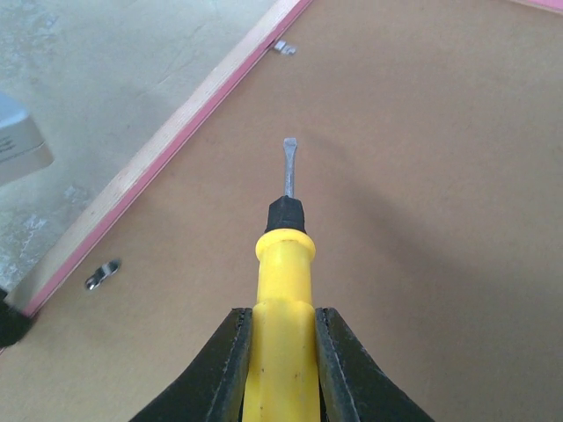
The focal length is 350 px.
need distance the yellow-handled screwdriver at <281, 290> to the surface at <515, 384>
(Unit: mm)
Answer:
~124 millimetres
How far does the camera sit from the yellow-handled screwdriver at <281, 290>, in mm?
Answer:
~92 millimetres
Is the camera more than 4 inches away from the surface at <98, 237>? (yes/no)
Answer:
Yes
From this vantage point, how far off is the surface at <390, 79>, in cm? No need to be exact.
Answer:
~22 centimetres
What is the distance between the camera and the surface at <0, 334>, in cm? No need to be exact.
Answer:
~18 centimetres
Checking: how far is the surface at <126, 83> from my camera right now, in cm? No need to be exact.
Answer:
~27 centimetres
